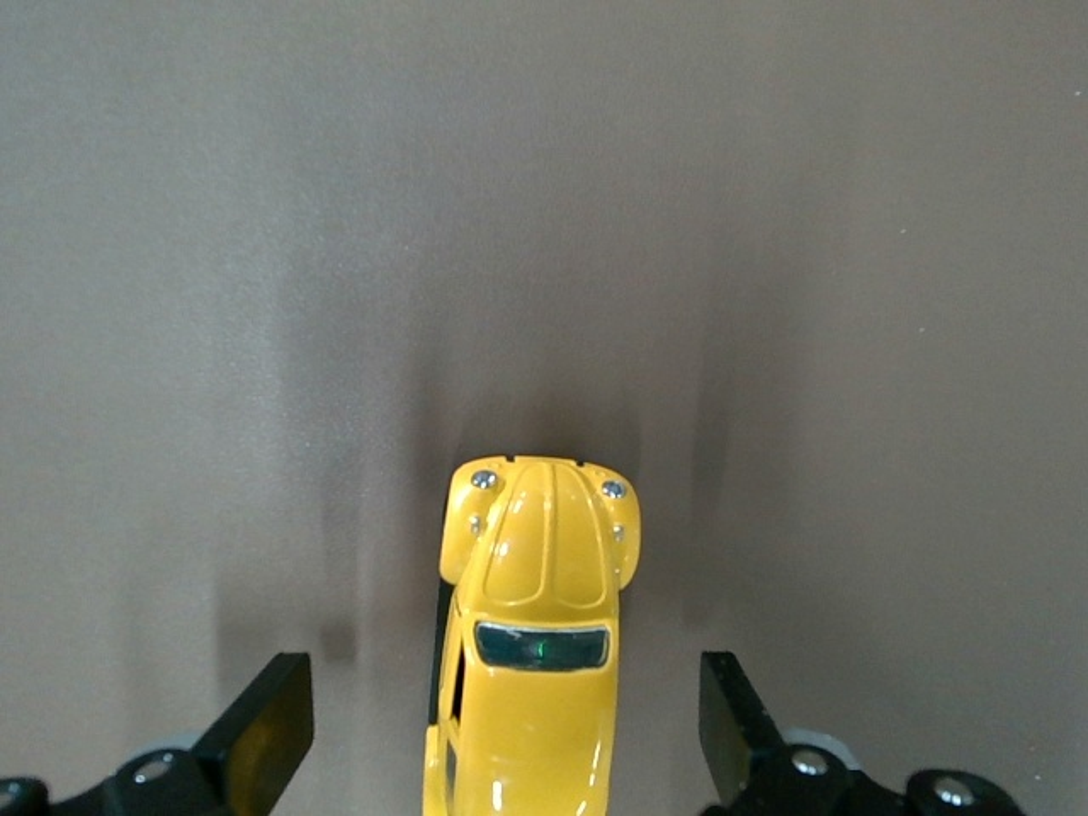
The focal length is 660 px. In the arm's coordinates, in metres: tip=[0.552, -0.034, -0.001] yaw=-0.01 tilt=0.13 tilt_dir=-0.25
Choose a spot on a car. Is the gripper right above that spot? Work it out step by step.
Car: pixel (529, 646)
Spot straight below the gripper: (507, 664)
Error right in the picture ≈ 0.004 m
Error up in the picture ≈ 0.015 m
Picture right, in the arm's axes = (cos(yaw), sin(yaw)) = (cos(-0.01), sin(-0.01)) = (1.000, -0.010)
Picture up, in the arm's axes = (-sin(yaw), cos(yaw)) = (0.010, 1.000)
Move = error right × picture right + error up × picture up = 0.004 × (1.000, -0.010) + 0.015 × (0.010, 1.000) = (0.004, 0.015) m
New position = tip + move = (0.552, -0.034) + (0.004, 0.015) = (0.556, -0.019) m
Length of the move = √(0.004² + 0.015²) = 0.016 m
Lined up (within 0.02 m)? 0.016 < 0.02, so yes
